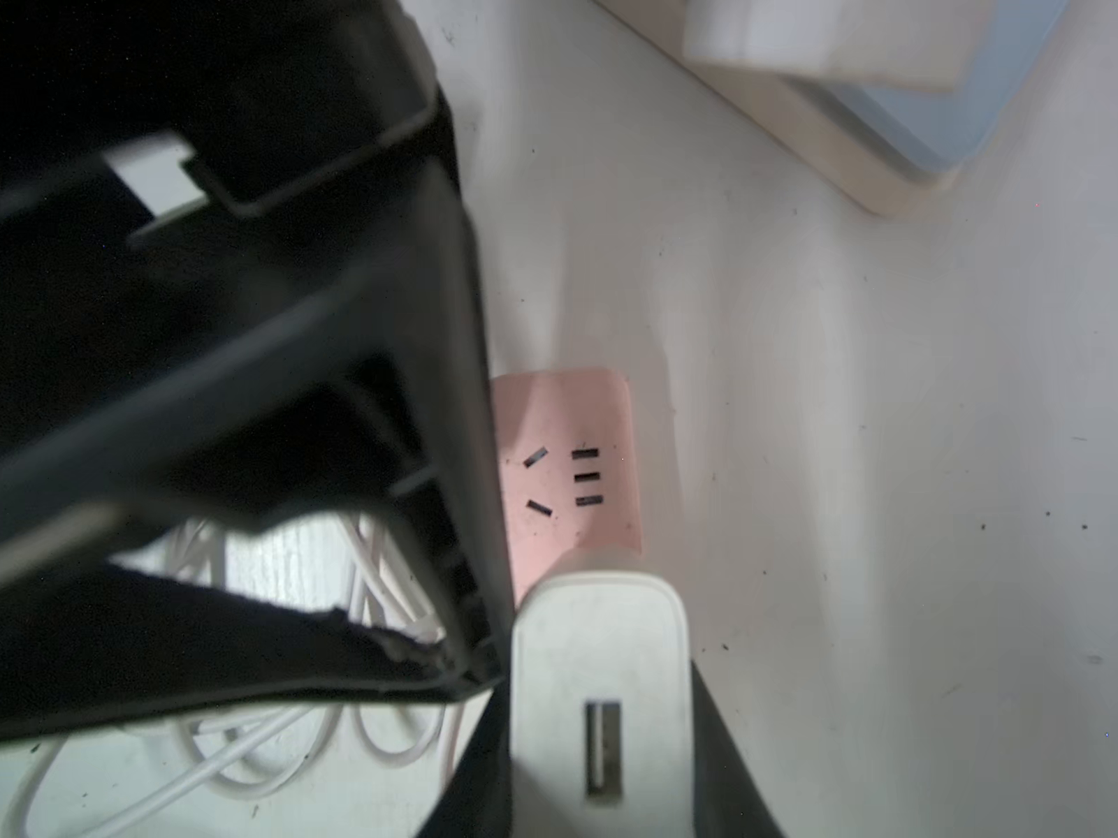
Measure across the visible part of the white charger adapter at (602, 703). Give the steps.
Physical span ~ 2.4 cm
Edge pixels: (510, 705), (691, 703)
Apparent span = sqrt((691 - 510)**2 + (705 - 703)**2) = 181 px
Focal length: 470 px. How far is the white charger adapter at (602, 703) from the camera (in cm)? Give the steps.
Depth = focal length * physical span / apparent span = 470 * 2.4 / 181 = 6.2 cm
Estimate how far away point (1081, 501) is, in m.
0.17
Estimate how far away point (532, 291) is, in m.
0.15
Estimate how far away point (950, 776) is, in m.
0.17
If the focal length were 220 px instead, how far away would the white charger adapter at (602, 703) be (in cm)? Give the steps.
Depth = focal length * physical span / apparent span = 220 * 2.4 / 181 = 2.9 cm
